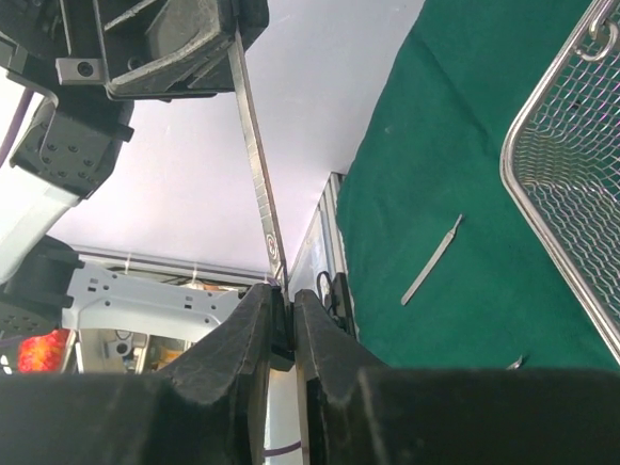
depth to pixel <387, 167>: 568 mm
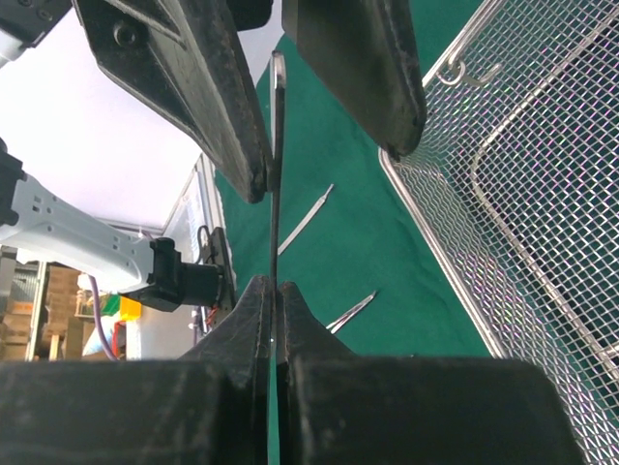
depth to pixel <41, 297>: 3405 mm
